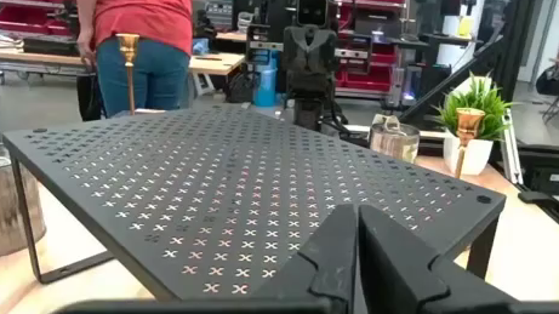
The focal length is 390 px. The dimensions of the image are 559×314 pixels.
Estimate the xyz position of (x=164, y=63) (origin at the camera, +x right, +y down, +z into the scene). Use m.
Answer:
(-0.458, -0.376, 1.638)

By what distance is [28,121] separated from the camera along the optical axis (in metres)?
3.34

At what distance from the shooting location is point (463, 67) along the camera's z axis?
704 millimetres

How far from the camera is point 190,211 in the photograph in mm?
224

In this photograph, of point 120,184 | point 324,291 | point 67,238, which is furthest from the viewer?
point 67,238

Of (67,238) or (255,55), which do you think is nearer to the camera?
(67,238)

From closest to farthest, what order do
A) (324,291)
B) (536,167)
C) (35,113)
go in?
(324,291), (536,167), (35,113)

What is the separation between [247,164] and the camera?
295mm

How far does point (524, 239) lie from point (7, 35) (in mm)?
2880

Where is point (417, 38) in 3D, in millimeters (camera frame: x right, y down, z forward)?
(1475, -1267, 4041)

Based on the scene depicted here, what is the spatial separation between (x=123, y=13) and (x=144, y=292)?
1416mm

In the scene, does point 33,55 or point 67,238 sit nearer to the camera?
point 67,238

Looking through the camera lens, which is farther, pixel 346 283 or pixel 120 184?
pixel 120 184

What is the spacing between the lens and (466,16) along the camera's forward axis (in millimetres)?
3655

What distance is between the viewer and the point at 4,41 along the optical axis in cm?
236.3

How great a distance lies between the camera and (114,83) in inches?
61.67

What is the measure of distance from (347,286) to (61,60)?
2.46 meters

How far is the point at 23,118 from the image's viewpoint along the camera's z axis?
3.42m

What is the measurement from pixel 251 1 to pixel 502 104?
13.692 ft

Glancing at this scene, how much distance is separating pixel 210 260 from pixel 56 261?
29.0 cm

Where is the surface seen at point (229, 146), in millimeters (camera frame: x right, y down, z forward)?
(-40, -9, 331)

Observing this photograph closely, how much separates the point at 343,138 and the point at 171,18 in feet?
3.65

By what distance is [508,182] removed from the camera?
63.5 cm
